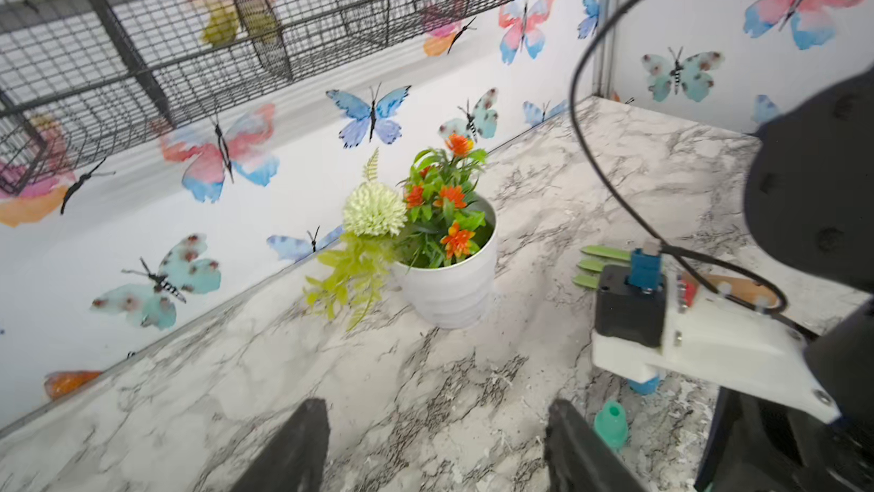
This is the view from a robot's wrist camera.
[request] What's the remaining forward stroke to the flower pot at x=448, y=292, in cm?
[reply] 22.7 cm
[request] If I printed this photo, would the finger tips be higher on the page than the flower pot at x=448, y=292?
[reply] no
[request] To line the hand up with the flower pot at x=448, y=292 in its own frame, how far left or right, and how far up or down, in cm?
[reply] right: 1.9 cm; down: 14.8 cm
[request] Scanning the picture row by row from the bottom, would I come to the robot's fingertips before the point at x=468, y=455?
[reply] no
